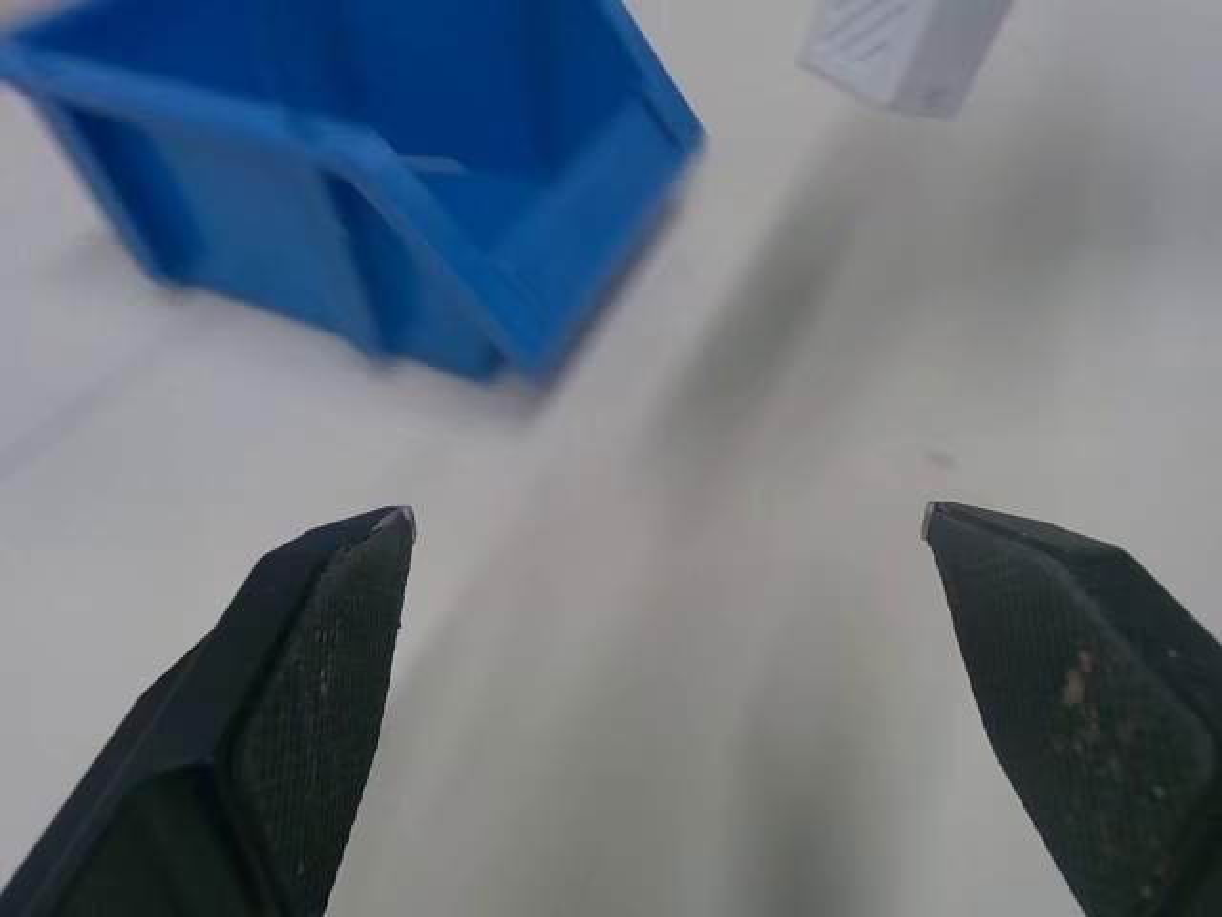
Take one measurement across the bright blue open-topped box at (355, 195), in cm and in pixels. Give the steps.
True size ~ 18.3 cm
Edge pixels: (94, 195), (674, 195)
Size in pixels = 674 - 94 = 580 px
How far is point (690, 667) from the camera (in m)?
0.167
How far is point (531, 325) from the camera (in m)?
0.197
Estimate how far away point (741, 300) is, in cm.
24.8
